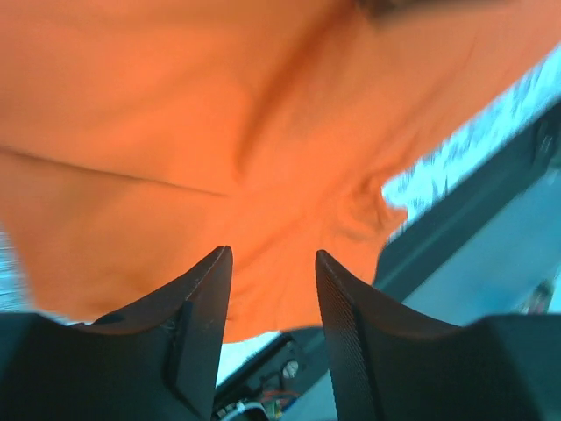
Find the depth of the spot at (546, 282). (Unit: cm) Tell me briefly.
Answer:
Estimated at 79.0 centimetres.
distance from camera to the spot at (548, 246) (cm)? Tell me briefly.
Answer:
67.8 centimetres from the camera.
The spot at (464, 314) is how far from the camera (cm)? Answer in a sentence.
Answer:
The depth is 59.5 centimetres.
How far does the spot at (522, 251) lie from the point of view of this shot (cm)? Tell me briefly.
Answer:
61.7 centimetres, roughly.
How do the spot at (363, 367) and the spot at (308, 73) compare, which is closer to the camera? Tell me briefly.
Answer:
Looks like the spot at (363, 367).
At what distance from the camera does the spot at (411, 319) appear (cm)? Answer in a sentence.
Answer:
It's about 7.3 centimetres away.
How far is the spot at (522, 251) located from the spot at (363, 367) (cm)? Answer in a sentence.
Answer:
My estimate is 70.2 centimetres.
